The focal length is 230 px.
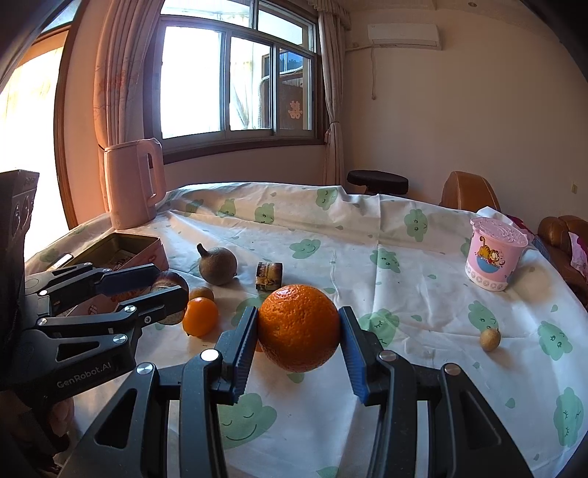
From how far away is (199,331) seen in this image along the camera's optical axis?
0.19 metres

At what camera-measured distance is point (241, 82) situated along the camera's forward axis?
1360 millimetres

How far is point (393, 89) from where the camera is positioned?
1.78 m

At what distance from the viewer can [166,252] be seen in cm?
34.1

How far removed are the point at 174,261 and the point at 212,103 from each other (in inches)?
58.40

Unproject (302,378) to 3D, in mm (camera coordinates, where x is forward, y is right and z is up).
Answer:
(160, 5, -99)

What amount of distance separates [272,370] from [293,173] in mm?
2004

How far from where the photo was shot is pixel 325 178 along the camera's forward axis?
2.37 m

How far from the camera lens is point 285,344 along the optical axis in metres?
0.10

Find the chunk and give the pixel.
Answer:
[166,282]

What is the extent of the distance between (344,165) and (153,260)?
2.56m

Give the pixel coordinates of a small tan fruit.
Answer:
(490, 339)

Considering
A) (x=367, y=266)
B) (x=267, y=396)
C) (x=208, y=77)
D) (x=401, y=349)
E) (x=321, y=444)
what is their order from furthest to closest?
1. (x=208, y=77)
2. (x=367, y=266)
3. (x=401, y=349)
4. (x=267, y=396)
5. (x=321, y=444)

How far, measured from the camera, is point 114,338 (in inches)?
3.01

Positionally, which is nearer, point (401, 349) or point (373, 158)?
point (401, 349)

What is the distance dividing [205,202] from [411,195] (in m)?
2.28

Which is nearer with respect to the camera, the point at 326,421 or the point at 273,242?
the point at 326,421

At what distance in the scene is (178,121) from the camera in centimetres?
111.6

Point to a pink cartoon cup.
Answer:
(491,254)

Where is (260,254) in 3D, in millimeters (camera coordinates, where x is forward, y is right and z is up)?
(332, -54, -2)
